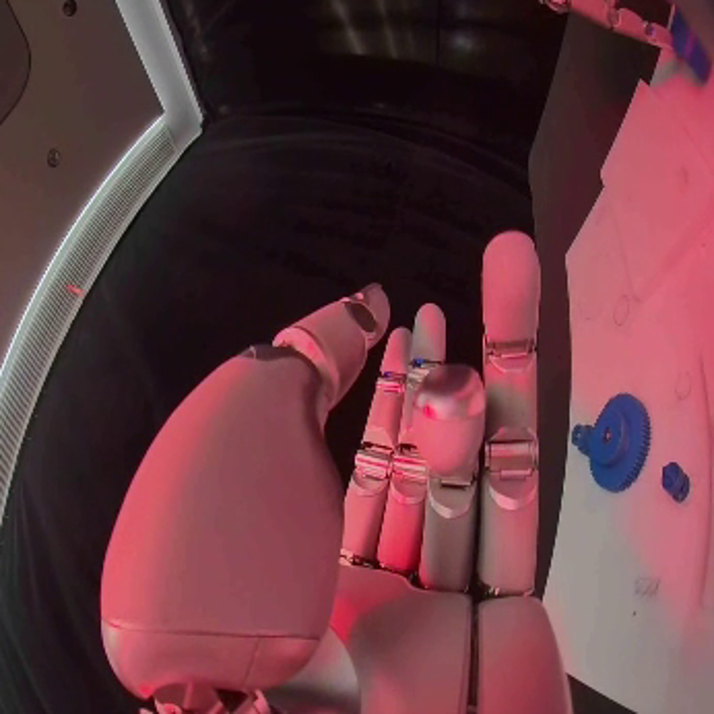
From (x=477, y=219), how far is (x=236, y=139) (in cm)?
118.2

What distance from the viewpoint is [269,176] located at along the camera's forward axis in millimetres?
998

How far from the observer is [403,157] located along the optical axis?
0.921 metres

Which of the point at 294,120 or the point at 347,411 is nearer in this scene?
the point at 347,411

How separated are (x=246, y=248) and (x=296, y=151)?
44.8 cm

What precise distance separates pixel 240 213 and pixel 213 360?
49.6cm

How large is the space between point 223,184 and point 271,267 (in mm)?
546

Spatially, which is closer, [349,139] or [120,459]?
[120,459]

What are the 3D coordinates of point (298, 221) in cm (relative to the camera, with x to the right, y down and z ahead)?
(-18.3, -35.6, 86.5)

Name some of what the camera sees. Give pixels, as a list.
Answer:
- gear [613, 444]

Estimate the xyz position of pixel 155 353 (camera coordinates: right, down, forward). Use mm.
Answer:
(-636, -25, 744)

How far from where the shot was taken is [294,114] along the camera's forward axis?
1.181 metres

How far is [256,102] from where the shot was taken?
1.202 meters

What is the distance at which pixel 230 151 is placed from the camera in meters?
1.159

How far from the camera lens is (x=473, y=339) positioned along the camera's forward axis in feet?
2.123

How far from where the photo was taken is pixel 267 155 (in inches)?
41.93

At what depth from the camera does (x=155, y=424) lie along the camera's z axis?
648 millimetres
